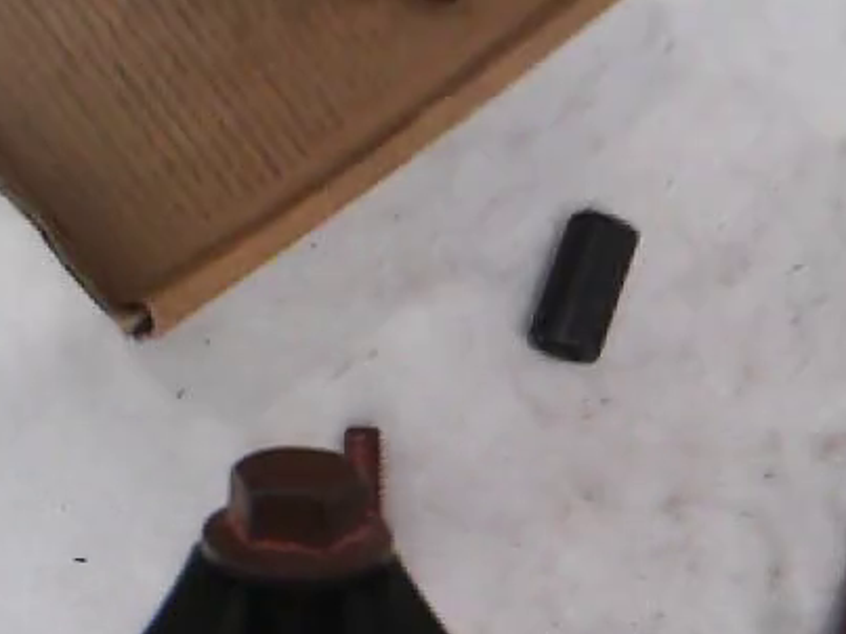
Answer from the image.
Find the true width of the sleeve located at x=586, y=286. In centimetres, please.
About 1.7 cm.
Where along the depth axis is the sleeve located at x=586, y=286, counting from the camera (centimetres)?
Looks like 25.0 cm.
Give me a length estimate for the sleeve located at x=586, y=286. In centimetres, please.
It measures roughly 3.6 cm.
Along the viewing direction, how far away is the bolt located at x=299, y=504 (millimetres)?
101 mm or so.
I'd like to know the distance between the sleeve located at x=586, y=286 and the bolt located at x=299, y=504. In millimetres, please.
Just about 168 mm.
